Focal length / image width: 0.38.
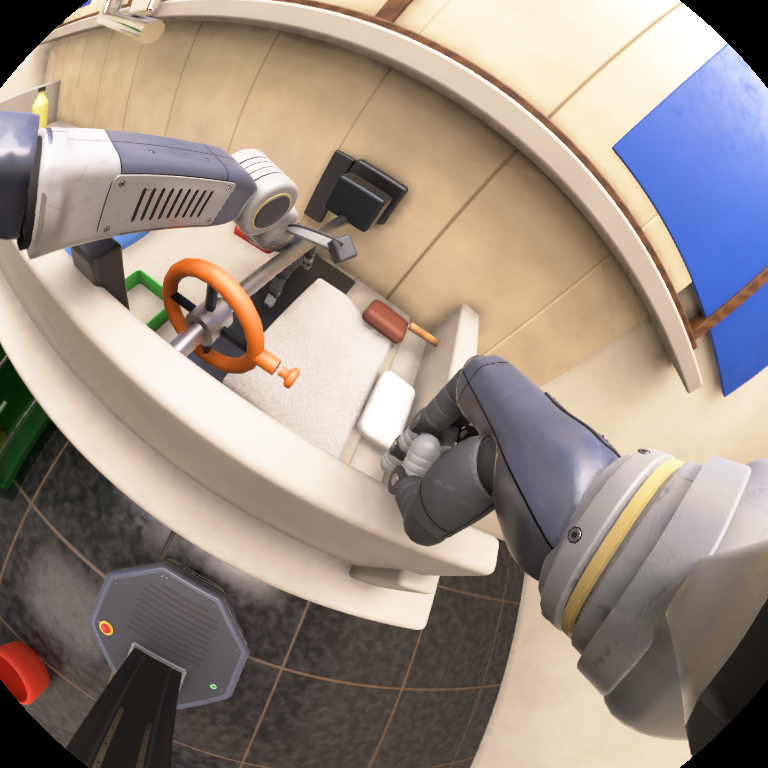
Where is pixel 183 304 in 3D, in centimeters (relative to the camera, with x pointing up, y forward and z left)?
(7.2, 21.6, 18.3)

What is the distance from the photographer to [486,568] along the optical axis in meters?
0.184

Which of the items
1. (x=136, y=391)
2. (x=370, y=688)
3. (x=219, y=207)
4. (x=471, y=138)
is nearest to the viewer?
(x=136, y=391)

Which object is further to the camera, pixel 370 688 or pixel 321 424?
pixel 370 688

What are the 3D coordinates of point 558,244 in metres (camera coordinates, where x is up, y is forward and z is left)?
(0.250, 0.417, -0.313)

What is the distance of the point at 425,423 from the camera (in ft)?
0.521

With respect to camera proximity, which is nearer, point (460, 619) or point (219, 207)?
point (219, 207)

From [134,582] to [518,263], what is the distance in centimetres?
126.1

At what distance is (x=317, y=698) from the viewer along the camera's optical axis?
67.5cm

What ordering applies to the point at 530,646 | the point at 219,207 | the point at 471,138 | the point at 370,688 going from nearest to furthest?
the point at 219,207 → the point at 471,138 → the point at 370,688 → the point at 530,646

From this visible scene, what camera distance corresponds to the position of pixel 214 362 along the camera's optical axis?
0.260 metres

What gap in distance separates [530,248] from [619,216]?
0.599 feet

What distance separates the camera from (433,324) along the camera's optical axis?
63.1cm

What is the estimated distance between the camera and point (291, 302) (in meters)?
0.458

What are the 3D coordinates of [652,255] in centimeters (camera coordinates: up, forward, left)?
(23.5, 33.5, -49.1)

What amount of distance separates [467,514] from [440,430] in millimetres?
66

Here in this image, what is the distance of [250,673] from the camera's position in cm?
63.4

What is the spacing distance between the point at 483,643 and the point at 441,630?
37.2 cm

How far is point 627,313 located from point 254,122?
2.808ft

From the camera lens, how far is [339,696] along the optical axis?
28.22 inches

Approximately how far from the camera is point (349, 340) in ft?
1.599

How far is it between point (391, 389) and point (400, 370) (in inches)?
3.72

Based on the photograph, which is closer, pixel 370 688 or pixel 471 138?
pixel 471 138
